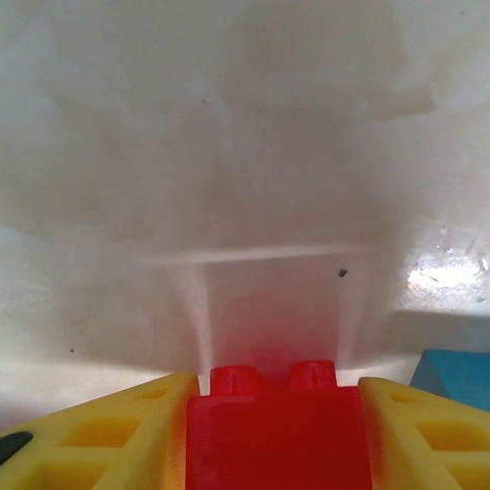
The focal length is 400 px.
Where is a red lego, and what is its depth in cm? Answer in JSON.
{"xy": [258, 436], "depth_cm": 7.0}
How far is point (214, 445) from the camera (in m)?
0.070
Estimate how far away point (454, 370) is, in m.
0.093
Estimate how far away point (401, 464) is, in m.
0.063
